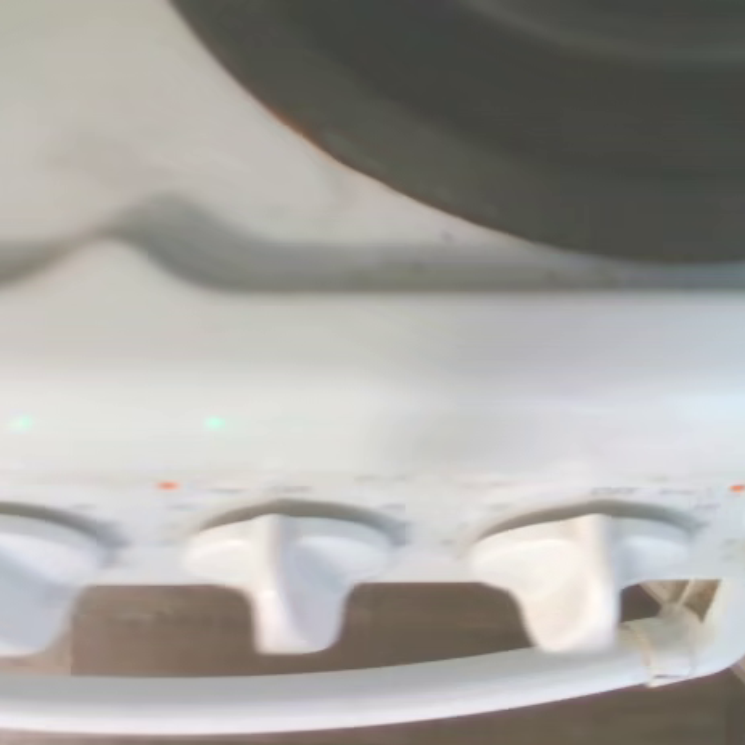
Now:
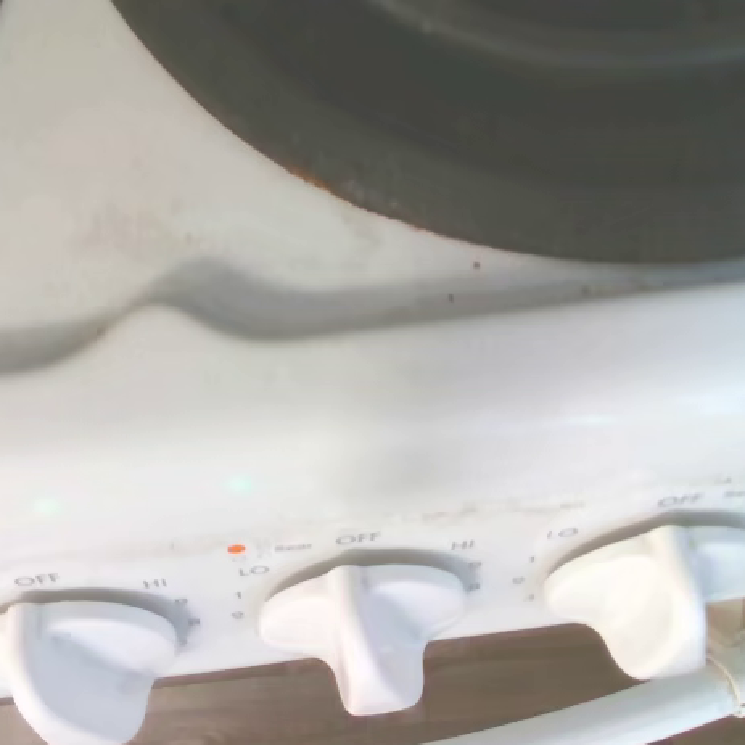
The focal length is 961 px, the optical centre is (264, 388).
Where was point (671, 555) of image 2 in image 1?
[596, 542]
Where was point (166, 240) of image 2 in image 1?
[133, 167]
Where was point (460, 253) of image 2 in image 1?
[432, 221]
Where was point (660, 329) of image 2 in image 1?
[618, 330]
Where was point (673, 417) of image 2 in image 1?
[616, 419]
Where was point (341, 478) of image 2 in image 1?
[280, 436]
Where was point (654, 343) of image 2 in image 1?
[609, 344]
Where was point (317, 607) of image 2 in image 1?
[245, 548]
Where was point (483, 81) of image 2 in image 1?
[482, 46]
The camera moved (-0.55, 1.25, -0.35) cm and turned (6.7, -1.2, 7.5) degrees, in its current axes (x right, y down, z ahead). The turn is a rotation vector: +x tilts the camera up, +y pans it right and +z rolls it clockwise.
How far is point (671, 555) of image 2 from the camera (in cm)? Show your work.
Match in image 1: (596, 542)
Lens distortion: small
Without the rotation = (596, 542) rotated by (-6.7, 1.2, -7.5) degrees = (652, 613)
Parallax in y = 613 - 555 = 58 px
Pixels from centre = 613 - 388 = 225 px
Depth = (focal length · move down - pixels from centre · move ahead) / parallax = (961 · 1.25 - 225 · (-0.35)) / 58 = (1201.25 - (-78.75)) / 58 = 1280 / 58 = 22.1 cm
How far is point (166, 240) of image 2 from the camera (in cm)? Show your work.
Match in image 1: (133, 167)
Lens distortion: small
Without the rotation = (133, 167) rotated by (-6.7, 1.2, -7.5) degrees = (136, 300)
Parallax in y = 300 - 240 = 60 px
Pixels from centre = 300 - 388 = -88 px
Depth = (focal length · move down - pixels from centre · move ahead) / parallax = (961 · 1.25 - (-88) · (-0.35)) / 60 = (1201.25 - 30.8) / 60 = 1170.45 / 60 = 19.5 cm
